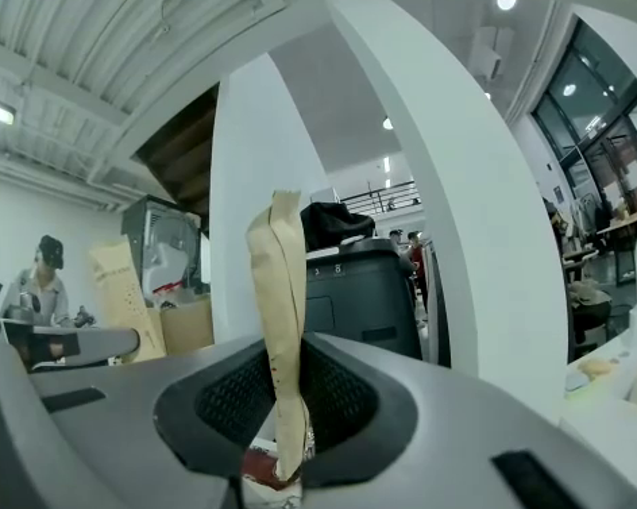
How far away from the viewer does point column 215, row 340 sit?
2.5ft

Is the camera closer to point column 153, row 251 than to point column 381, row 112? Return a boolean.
true

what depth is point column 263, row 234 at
0.3ft

